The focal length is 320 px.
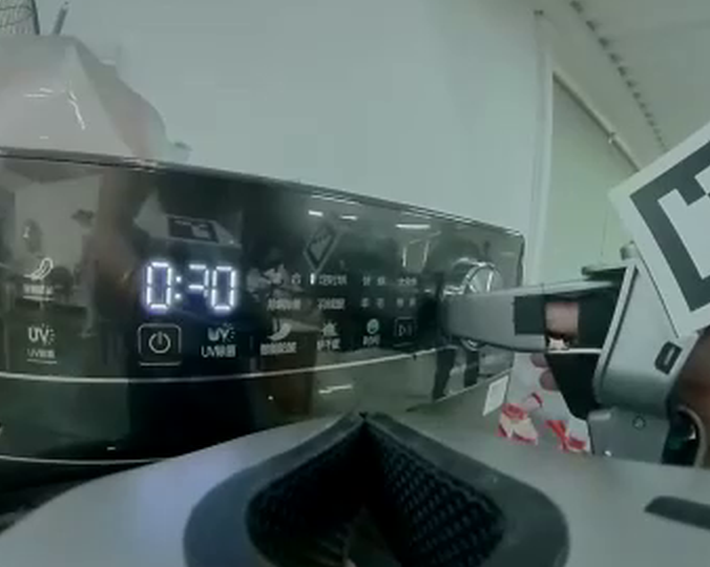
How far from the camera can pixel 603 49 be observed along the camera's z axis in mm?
1797

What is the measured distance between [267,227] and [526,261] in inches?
71.97

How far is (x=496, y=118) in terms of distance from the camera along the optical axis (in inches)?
52.59

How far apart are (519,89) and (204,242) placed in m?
1.90

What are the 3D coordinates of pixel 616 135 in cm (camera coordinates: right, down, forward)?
(281.1, -155.4, 261.3)

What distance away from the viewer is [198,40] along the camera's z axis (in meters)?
0.67

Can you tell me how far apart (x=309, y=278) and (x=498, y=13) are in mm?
1938

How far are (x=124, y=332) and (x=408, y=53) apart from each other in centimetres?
129.5

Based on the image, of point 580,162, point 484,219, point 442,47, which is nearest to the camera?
point 442,47

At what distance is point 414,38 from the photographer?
1.01 metres

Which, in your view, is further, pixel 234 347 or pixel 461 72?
pixel 461 72

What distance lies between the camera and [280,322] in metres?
0.15

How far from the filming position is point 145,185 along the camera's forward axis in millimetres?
110

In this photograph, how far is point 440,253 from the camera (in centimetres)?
20.6

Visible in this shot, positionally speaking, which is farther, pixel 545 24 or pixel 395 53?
pixel 545 24

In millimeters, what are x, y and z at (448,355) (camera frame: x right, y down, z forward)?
(68, 53, 224)

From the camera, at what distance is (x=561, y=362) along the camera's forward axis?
13.9cm

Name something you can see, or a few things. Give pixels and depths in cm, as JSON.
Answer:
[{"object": "lit white display", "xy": [190, 286], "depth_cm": 12.4}, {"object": "power sign", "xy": [160, 341], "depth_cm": 11.9}]
